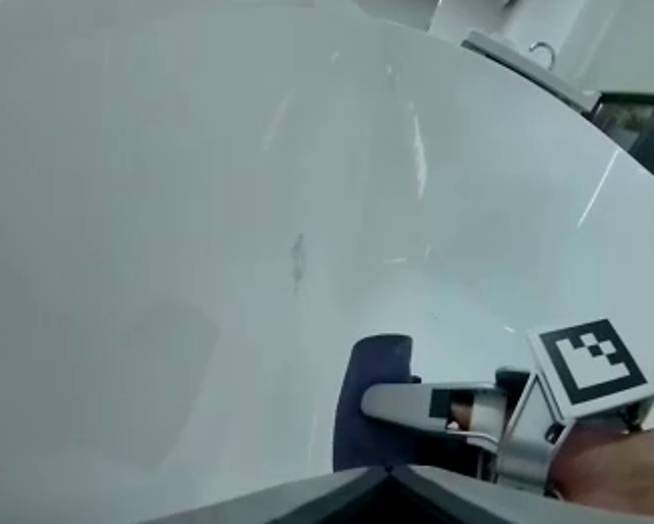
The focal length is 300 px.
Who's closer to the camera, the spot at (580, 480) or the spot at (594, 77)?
The spot at (580, 480).

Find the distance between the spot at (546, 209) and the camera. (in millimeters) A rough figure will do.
617 mm.

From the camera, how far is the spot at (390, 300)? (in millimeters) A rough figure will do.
623 mm.

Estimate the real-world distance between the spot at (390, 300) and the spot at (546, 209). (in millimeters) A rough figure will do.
447 mm.

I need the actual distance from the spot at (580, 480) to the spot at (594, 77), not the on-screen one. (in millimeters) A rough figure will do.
1883 mm.

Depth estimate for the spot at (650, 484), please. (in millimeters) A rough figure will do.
70 mm.

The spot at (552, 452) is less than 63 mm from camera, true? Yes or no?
No.

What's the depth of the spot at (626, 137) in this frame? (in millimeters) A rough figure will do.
1127 mm.

